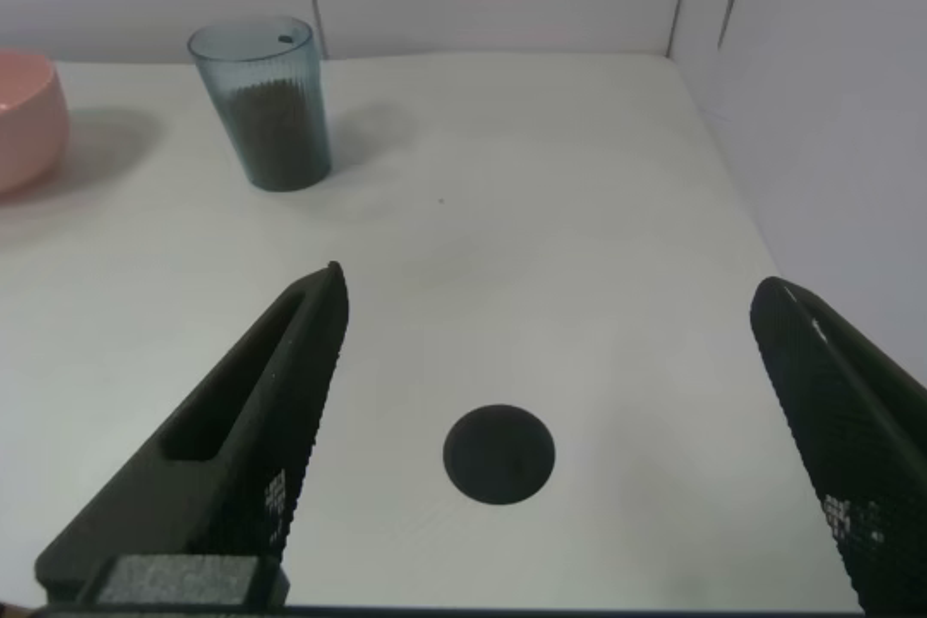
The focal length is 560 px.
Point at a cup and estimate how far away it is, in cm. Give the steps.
Pixel: (265, 103)
Edges: (222, 121), (319, 78)
Size in pixels = √((319 - 222)² + (121 - 78)²) = 106 px
True size ≈ 7.6 cm
Distance from the camera = focal length × true size / size in pixels = 560 × 7.6 / 106 = 40.2 cm
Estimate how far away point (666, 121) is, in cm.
54.1
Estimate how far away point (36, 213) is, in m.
0.423
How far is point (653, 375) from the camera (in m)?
0.329
